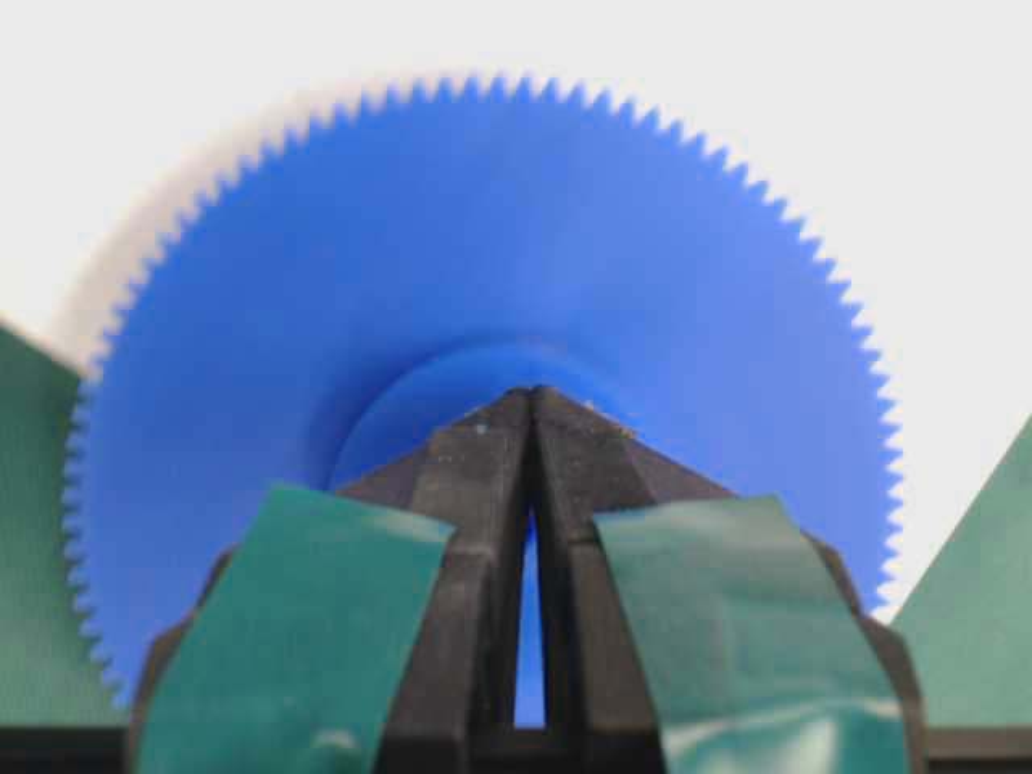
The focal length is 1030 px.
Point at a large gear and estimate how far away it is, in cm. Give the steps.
Pixel: (453, 249)
Endpoints: (77, 417), (851, 320)
Apparent size = √((851 - 77)² + (417 - 320)²) = 780 px
Real size ≈ 14.2 cm
Depth = focal length · real size / apparent size = 1030 · 14.2 / 780 = 18.8 cm
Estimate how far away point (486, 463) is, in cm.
11.1
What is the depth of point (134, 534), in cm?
18.6
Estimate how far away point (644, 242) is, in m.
0.186
